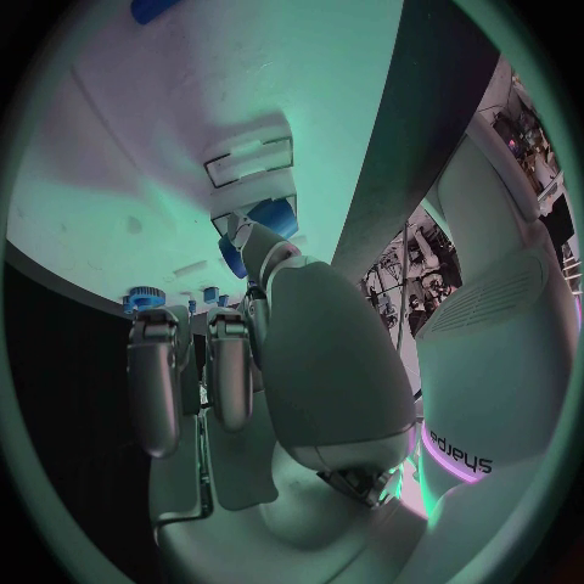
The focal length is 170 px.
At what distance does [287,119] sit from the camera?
0.261 feet

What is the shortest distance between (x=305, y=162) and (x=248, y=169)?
45 mm

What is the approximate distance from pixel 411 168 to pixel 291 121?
13.9 cm

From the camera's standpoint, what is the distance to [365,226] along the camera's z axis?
207 mm

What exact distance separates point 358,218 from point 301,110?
139 millimetres

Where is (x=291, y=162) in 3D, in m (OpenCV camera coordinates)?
(0.002, -0.069, 0.096)

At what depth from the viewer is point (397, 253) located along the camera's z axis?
6.780ft

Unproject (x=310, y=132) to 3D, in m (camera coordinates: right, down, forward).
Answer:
(0.015, -0.086, 0.089)

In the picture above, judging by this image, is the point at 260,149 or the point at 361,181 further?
the point at 361,181

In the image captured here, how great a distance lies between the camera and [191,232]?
0.451 ft

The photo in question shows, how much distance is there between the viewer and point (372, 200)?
0.16 m

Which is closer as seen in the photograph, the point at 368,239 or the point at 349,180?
the point at 349,180

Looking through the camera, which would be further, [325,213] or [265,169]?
[325,213]

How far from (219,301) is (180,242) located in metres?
0.14

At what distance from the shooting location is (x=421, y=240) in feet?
5.61

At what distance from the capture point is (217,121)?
0.227 ft

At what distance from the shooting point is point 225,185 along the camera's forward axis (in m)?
0.10

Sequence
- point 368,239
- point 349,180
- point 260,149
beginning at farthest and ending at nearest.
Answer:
1. point 368,239
2. point 349,180
3. point 260,149

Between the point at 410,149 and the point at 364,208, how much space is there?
0.08 m

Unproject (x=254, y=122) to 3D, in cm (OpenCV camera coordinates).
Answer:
(-2.0, -8.1, 7.6)

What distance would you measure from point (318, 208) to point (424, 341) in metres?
0.20

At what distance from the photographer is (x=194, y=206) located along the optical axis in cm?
11.4

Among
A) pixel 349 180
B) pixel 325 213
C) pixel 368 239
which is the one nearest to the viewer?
pixel 349 180
